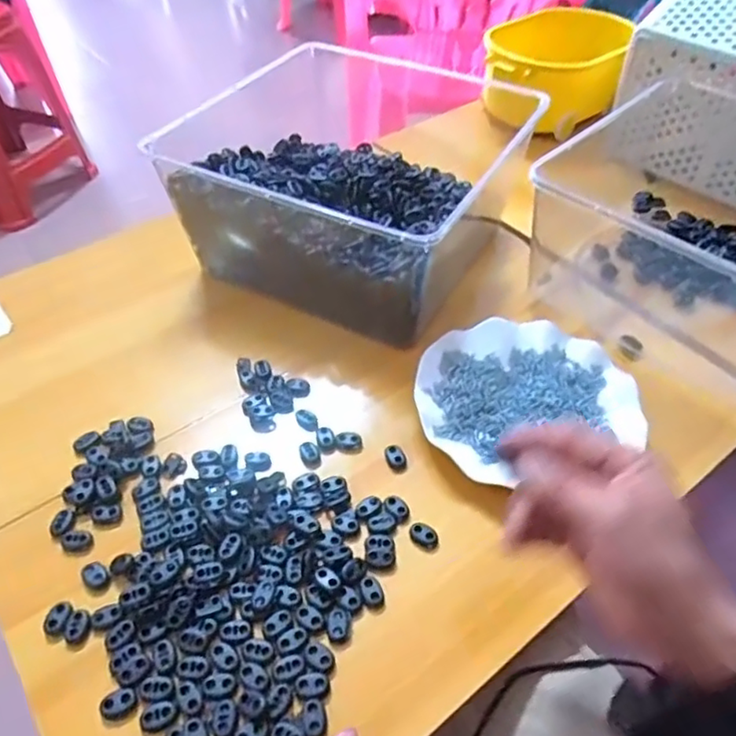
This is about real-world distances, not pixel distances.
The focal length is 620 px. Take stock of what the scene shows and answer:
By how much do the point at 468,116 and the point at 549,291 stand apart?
0.37 m

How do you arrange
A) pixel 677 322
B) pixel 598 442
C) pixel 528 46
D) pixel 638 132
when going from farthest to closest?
pixel 528 46 > pixel 638 132 > pixel 677 322 > pixel 598 442

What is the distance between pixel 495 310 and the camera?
0.70 m

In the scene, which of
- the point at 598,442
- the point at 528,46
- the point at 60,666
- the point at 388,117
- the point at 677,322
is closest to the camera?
the point at 598,442

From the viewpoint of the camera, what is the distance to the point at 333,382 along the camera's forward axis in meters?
0.66

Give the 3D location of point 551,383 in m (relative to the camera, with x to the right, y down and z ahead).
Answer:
(0.161, 0.013, 0.543)

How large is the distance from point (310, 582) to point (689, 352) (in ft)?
1.34

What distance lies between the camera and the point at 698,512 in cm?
129.5

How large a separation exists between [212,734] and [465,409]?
0.29m

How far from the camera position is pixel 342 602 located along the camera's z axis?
16.51 inches

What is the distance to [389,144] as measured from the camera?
881mm

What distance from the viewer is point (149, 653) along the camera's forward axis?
15.69 inches

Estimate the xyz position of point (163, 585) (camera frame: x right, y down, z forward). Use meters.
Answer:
(-0.141, 0.149, 0.425)

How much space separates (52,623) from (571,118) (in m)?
0.82

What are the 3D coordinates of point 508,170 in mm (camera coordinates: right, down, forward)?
(162, -228, 715)

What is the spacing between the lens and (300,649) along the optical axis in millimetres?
400

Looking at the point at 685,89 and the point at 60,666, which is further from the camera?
the point at 685,89

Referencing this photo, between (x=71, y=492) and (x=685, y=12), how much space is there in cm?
81.0

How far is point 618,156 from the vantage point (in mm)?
815

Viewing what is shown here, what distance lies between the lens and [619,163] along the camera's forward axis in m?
0.81

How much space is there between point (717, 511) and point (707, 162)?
2.805ft

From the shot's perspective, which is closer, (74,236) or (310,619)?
(310,619)
